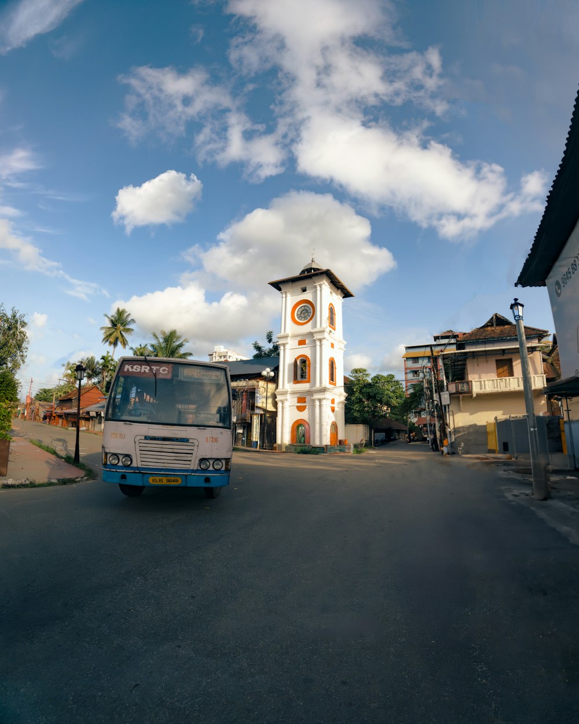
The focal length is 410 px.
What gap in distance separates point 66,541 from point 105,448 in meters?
1.90

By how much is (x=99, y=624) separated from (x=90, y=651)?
1.48 ft

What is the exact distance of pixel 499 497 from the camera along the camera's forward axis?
972cm

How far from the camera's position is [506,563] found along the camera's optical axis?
16.5 feet

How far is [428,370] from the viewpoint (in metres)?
44.2

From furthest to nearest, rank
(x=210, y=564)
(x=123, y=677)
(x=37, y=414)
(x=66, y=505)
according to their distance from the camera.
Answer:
(x=37, y=414) > (x=66, y=505) > (x=210, y=564) > (x=123, y=677)

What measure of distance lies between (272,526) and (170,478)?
77.7 inches

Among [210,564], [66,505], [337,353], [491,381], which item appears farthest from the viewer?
[337,353]

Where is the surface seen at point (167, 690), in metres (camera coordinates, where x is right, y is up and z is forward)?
(-0.78, -2.09, 2.65)

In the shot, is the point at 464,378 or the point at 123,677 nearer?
the point at 123,677

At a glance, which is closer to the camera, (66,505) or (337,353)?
(66,505)

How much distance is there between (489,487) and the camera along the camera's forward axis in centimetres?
1150

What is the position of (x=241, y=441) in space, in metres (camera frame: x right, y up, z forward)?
(-4.52, -7.54, 39.25)

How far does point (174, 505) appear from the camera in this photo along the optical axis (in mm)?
8242

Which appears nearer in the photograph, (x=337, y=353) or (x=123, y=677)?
(x=123, y=677)

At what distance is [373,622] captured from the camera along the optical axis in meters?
3.62

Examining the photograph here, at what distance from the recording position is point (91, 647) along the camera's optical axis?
3119mm

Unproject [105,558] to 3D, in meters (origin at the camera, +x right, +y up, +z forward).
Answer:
(-2.28, -2.43, 5.14)

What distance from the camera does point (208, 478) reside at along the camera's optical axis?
7469mm

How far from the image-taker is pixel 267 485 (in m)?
12.0

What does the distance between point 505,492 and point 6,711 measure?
36.0 feet

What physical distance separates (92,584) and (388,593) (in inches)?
120

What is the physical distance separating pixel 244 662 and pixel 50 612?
1.91 meters
